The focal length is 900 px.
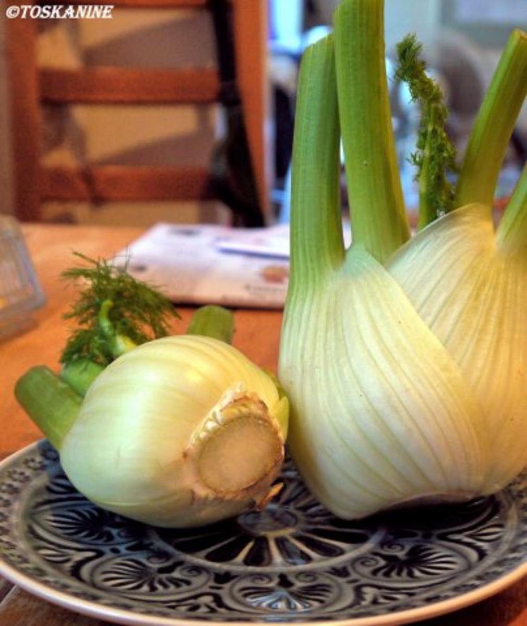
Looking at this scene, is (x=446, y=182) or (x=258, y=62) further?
(x=258, y=62)

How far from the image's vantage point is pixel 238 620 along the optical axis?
28 cm

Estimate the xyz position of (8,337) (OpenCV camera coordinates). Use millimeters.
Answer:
(-185, 18, 652)

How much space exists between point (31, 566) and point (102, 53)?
1196mm

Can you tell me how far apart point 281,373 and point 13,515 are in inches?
4.6

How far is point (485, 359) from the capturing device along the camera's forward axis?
1.07 ft

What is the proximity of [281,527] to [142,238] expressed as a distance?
60 cm

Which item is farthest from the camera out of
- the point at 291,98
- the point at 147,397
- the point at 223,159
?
the point at 291,98

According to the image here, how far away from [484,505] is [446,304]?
90 mm

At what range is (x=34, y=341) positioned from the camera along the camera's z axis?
2.11 feet

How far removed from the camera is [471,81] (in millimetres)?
2750

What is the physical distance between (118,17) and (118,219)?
322mm

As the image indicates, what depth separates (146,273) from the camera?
79 centimetres

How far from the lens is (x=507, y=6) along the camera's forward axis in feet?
10.6

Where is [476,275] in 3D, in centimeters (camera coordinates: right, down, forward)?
(8, -1, 34)

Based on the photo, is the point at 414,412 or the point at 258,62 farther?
the point at 258,62

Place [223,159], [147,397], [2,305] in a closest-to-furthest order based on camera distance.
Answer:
[147,397], [2,305], [223,159]

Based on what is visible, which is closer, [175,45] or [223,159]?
[223,159]

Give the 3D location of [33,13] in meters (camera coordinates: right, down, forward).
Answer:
(-0.25, -0.32, 0.97)

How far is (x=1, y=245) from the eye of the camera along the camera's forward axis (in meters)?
0.67

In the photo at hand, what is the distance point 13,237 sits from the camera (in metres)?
0.68

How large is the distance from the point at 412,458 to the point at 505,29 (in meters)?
3.15

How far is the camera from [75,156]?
1.47 metres
